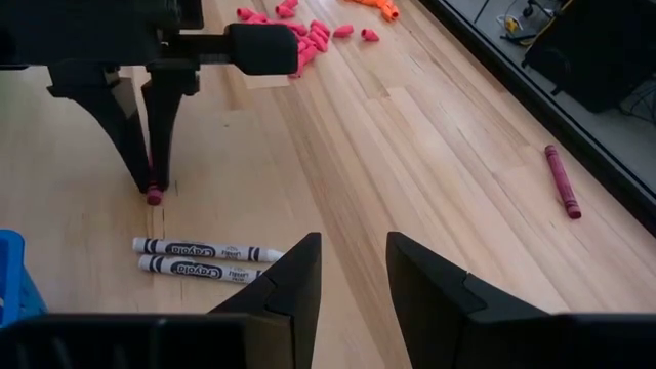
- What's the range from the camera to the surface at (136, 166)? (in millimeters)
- 214 mm
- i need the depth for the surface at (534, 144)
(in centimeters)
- 33.5 cm
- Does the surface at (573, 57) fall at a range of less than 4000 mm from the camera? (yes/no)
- Yes
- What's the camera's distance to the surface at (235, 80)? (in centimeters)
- 30.9 cm
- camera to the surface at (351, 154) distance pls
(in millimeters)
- 278 mm
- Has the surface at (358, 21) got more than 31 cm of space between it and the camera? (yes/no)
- Yes
